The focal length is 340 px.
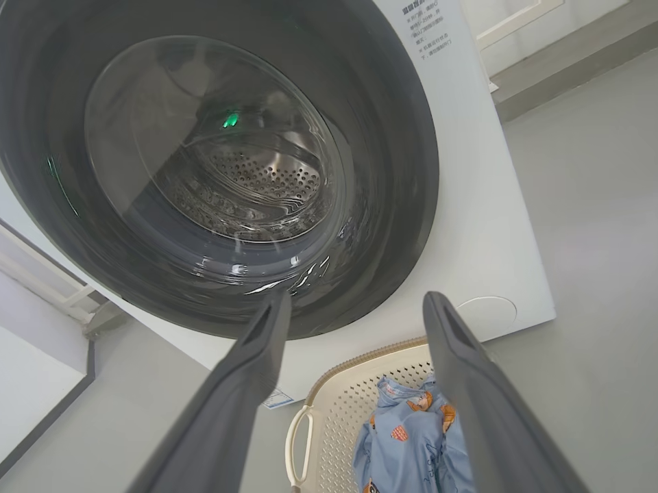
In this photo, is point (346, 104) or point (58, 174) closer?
point (346, 104)

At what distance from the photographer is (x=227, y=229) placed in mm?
520

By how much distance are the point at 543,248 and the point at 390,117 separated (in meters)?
0.518

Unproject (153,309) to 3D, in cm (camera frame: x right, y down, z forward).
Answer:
(-26.1, 9.4, 50.5)

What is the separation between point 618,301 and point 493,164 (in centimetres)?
34.9

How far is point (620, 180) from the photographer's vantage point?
26.33 inches

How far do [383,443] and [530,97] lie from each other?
1.111 m

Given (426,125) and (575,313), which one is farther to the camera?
(575,313)

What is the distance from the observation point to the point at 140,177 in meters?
0.449

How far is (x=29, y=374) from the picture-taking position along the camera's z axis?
56.90 inches

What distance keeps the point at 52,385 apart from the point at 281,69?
1.856 m

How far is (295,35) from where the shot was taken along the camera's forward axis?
292mm

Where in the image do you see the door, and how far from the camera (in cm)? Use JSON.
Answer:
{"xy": [389, 137], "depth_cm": 32.5}

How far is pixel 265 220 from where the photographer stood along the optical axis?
0.507m

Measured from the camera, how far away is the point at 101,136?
0.405 meters

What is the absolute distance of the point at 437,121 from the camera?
352 mm

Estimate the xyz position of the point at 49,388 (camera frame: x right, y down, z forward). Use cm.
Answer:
(-126.1, 63.9, 149.1)

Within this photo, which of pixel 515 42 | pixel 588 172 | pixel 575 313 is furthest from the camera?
pixel 515 42
